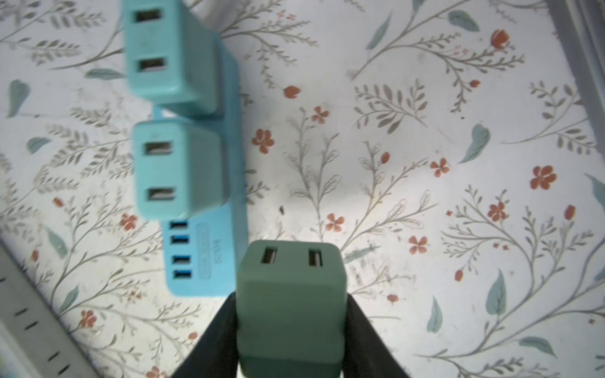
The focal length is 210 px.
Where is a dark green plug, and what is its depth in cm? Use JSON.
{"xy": [290, 292], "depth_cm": 7.3}
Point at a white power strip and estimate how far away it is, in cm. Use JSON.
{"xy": [41, 352], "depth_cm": 16.1}
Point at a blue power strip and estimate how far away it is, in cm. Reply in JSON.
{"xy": [204, 240], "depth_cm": 13.8}
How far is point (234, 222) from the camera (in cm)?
13.9
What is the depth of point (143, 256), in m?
0.175
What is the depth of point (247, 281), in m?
0.074
